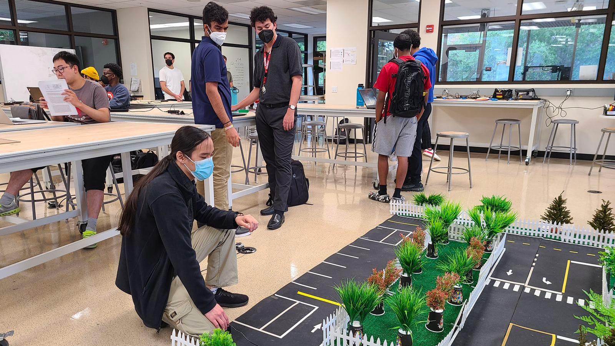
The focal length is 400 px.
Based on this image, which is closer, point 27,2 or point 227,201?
point 227,201

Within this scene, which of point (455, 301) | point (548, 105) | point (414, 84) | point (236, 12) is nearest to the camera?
point (455, 301)

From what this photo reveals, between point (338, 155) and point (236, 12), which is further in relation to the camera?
point (236, 12)

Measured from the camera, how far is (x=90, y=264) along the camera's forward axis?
8.30 ft

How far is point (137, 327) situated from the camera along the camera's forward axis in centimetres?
185

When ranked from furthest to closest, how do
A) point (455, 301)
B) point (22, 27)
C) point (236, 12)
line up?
point (236, 12) → point (22, 27) → point (455, 301)

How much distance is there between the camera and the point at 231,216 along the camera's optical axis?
1871 millimetres

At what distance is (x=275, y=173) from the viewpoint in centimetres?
347

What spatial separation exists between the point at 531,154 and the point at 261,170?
12.4 ft

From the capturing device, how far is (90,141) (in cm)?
203

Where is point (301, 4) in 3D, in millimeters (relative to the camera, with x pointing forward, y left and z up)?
(8086, 127, 3370)

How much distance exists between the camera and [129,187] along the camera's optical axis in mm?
2936

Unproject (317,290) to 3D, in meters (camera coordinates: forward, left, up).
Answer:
(2.12, -0.05, -0.62)

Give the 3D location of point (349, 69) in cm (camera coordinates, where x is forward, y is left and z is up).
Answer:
(745, -77, 192)

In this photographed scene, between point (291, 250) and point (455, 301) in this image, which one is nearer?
point (455, 301)

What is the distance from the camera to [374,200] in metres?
3.91

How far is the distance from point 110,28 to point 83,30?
0.58 m

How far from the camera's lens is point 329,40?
7598 mm

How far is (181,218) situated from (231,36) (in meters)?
10.0

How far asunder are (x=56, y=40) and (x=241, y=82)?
173 inches

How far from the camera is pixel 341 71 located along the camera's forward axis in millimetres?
7527

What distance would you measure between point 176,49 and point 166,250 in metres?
9.04

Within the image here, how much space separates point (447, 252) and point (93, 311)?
6.59 ft
